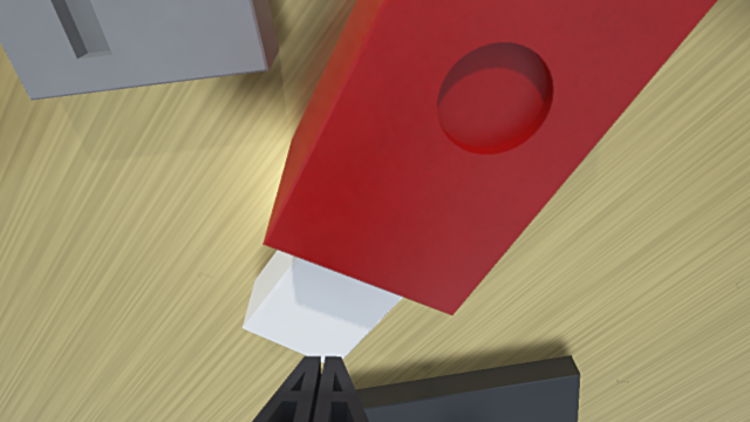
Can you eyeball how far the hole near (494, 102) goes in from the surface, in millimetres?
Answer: 3 mm
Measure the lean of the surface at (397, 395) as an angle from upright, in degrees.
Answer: 0°
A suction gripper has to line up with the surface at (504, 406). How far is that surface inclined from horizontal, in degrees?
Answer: 0°
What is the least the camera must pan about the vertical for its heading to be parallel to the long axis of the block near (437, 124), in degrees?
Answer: 31°
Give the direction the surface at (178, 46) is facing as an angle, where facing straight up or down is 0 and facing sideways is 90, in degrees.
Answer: 0°
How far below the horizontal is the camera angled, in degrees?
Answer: 57°
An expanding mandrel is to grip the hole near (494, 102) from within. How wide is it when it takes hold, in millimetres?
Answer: 19 mm
